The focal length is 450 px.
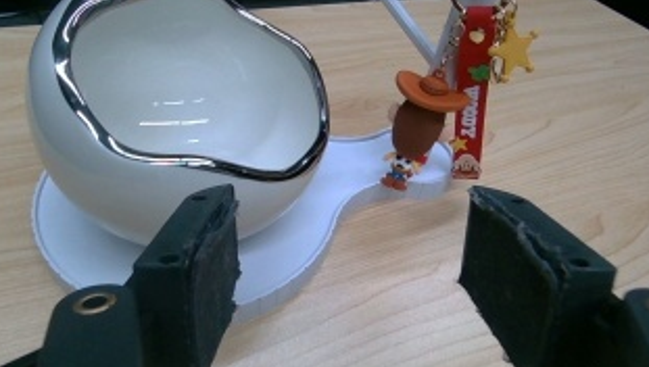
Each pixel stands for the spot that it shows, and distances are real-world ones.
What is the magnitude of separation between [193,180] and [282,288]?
83mm

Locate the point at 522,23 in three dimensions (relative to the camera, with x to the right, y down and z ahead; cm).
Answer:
(22.4, -18.1, 52.3)

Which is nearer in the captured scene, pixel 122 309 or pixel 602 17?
pixel 122 309

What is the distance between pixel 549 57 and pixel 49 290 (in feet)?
1.574

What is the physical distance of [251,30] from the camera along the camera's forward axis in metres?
0.246

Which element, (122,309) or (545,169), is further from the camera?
(545,169)

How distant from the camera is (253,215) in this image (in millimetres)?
194

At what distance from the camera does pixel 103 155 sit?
15.8cm

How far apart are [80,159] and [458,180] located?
0.238 meters

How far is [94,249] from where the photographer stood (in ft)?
0.724

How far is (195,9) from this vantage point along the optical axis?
236 mm

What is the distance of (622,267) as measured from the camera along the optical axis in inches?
11.08

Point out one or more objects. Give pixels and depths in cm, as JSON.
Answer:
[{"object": "keychain", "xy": [455, 99], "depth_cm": 23.7}, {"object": "white base plate", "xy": [303, 236], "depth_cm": 24.7}, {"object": "white egg-shaped bowl", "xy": [180, 99], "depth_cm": 25.2}]

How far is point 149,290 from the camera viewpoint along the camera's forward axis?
0.226 ft

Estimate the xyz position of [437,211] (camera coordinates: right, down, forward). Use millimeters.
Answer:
(72, 18, 293)

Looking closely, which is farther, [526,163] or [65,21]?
[526,163]

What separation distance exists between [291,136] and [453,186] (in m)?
0.124

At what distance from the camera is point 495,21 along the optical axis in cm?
22.4
